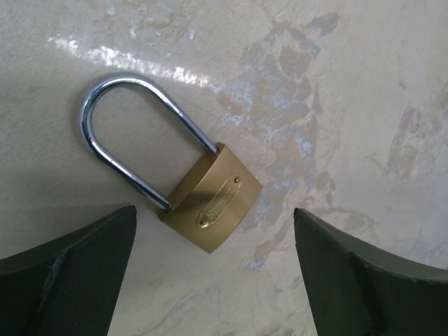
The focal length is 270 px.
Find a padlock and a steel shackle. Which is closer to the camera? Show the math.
Padlock: pixel (211, 201), depth ≈ 15.9 cm
Steel shackle: pixel (119, 80), depth ≈ 12.6 cm
Depths: 12.6 < 15.9
Closer to the camera: steel shackle
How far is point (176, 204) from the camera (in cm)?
15.1
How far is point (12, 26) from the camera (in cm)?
10.4
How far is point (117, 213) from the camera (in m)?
0.133
